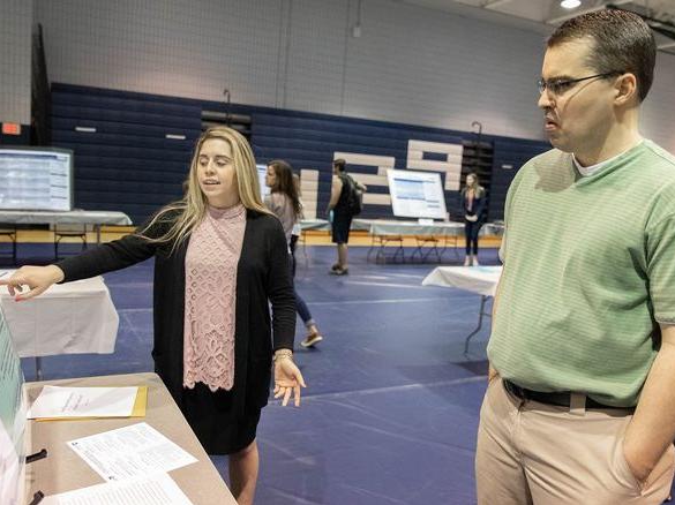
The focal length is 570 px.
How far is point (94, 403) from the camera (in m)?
1.306
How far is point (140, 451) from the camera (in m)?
1.068
